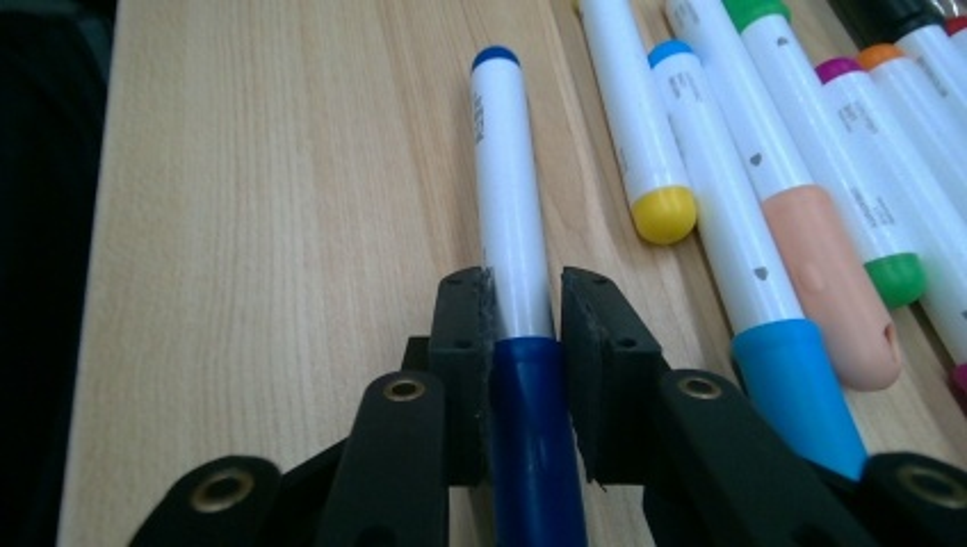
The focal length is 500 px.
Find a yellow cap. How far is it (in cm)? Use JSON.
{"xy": [662, 210], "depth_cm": 11.9}
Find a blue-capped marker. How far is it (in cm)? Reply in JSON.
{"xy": [781, 356], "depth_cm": 10.0}
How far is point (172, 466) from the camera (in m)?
0.10
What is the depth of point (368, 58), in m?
0.15
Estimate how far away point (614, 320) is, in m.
0.08
